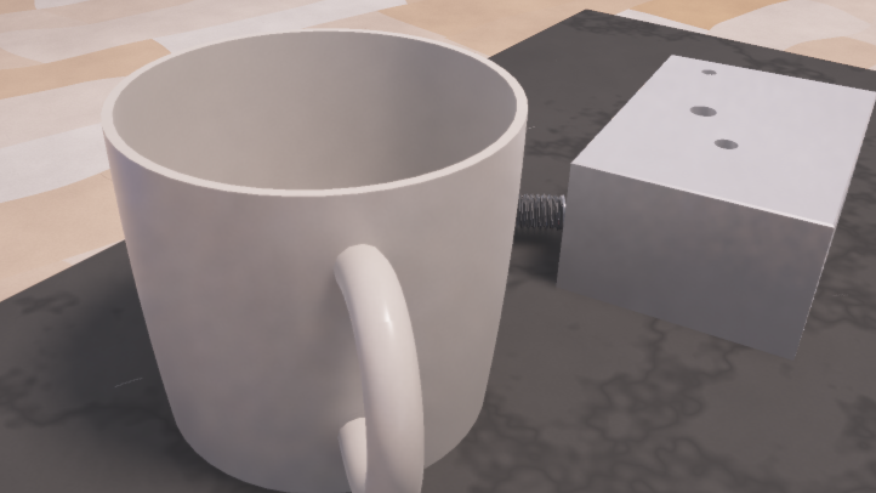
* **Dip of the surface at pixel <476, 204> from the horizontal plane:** 90 deg
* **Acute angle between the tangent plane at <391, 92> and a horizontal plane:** 89 deg
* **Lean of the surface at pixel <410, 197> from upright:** 0 deg
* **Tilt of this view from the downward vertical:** 58 deg
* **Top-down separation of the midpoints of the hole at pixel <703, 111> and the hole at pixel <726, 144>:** 1 inch
